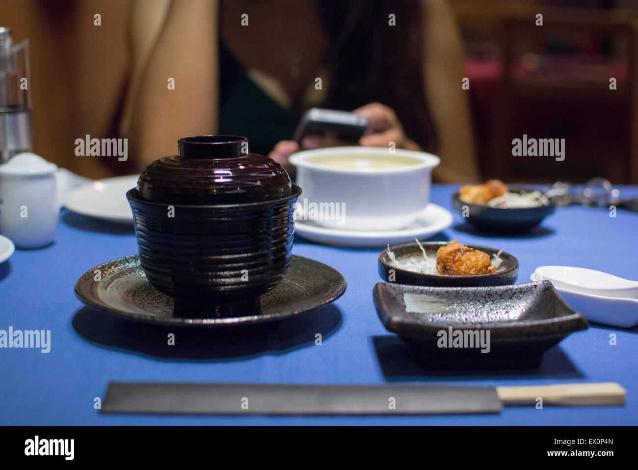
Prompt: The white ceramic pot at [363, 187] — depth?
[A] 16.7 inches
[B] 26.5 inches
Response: [B] 26.5 inches

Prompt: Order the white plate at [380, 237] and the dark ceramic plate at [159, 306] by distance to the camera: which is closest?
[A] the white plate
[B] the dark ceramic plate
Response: [B] the dark ceramic plate

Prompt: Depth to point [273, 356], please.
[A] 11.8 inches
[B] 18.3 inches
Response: [B] 18.3 inches

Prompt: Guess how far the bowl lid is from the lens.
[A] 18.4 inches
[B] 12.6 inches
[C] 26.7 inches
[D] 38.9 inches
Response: [A] 18.4 inches

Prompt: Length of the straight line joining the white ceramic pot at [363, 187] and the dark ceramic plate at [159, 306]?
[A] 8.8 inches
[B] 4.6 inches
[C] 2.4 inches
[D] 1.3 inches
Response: [A] 8.8 inches

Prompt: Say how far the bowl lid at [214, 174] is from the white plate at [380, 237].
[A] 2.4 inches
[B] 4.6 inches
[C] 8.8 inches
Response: [C] 8.8 inches

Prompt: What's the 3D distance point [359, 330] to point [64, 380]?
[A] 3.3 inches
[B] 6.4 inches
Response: [B] 6.4 inches

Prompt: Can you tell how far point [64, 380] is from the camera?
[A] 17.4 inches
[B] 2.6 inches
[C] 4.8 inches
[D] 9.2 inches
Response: [A] 17.4 inches

